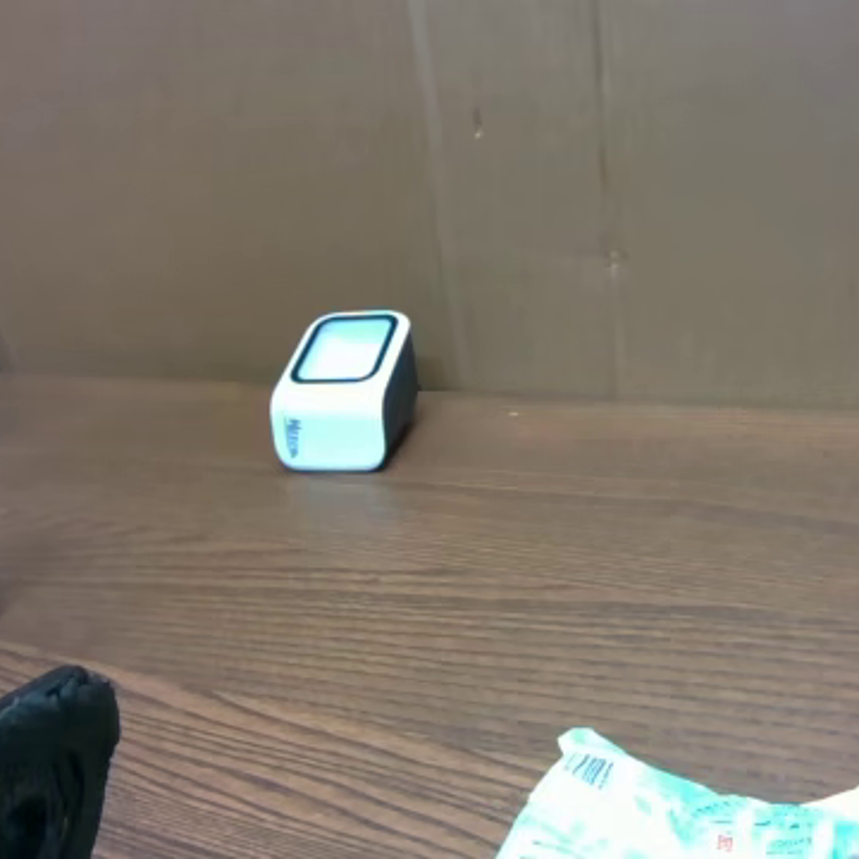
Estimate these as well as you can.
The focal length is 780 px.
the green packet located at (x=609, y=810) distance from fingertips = 20.3 cm.
